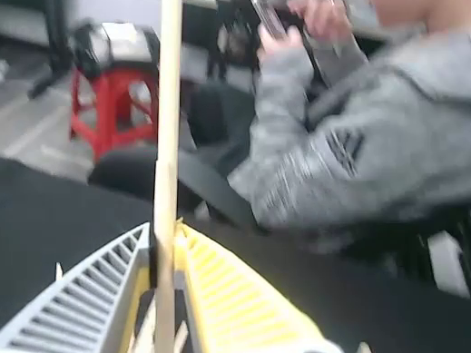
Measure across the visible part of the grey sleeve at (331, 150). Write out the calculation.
Physical size ≈ 26.7 cm
Opposite edges: (250, 132), (417, 170)
Apparent size = sqrt((417 - 250)^2 + (170 - 132)^2) = 171 px
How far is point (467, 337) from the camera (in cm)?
48.7
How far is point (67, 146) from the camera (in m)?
1.815
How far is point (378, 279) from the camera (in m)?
0.541
